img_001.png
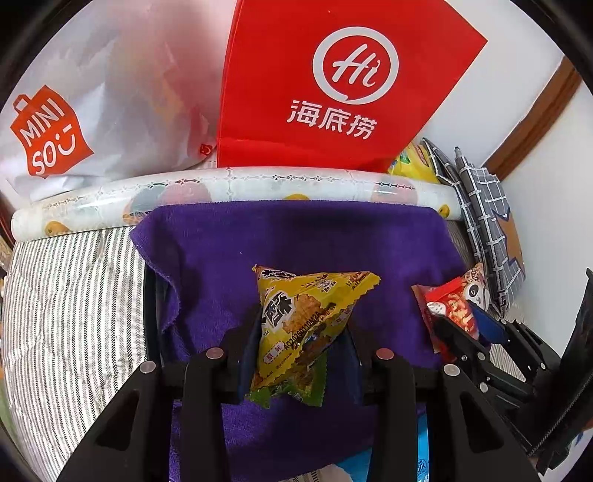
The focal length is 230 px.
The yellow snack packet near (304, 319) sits 0.083 metres from the camera.
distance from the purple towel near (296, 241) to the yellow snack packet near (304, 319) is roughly 0.136 metres
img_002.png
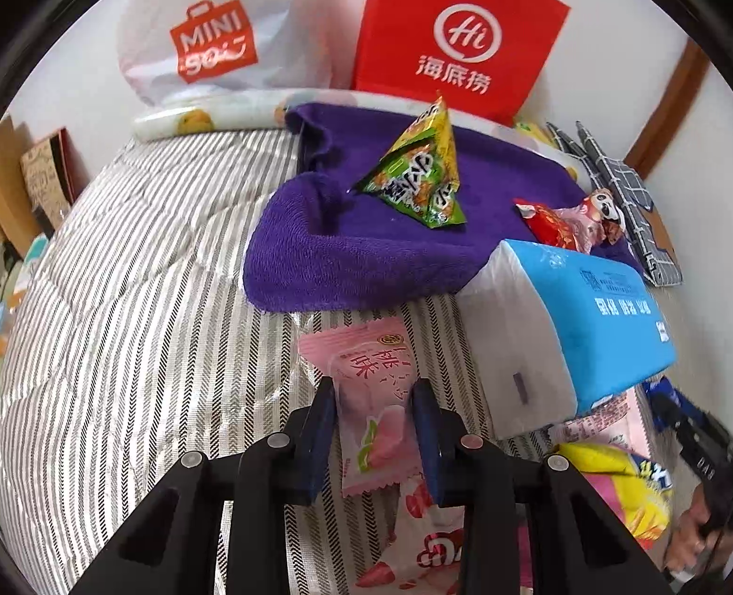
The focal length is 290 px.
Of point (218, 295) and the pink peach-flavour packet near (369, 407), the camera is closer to the pink peach-flavour packet near (369, 407).
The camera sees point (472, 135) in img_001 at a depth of 0.373 metres.
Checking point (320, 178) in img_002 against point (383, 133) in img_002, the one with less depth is point (320, 178) in img_002.
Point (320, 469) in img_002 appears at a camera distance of 0.074 metres.
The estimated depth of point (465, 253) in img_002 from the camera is 0.142 metres.
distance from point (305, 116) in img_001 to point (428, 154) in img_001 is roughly 0.301 metres
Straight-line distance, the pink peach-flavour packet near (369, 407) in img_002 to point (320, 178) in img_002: 0.129 metres.
